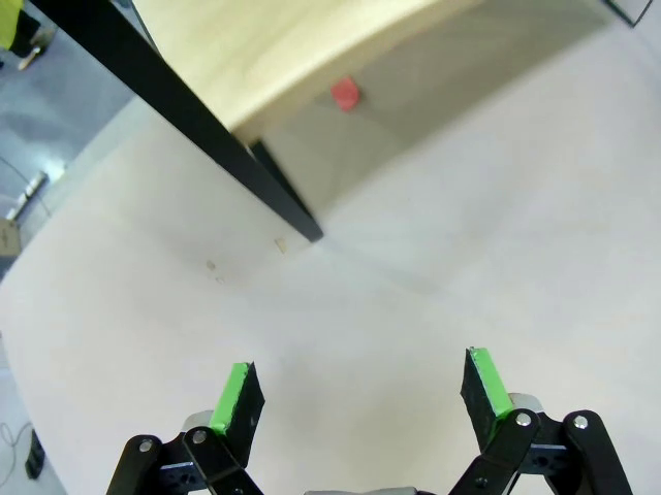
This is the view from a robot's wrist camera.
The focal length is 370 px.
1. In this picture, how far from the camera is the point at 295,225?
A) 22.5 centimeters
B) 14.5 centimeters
A
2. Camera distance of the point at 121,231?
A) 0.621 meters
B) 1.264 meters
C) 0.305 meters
C
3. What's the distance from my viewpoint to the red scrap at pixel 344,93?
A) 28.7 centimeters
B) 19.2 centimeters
A
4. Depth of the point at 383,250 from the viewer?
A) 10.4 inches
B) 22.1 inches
A
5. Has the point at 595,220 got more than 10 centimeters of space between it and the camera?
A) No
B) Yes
B
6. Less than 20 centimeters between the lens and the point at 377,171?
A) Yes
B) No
B
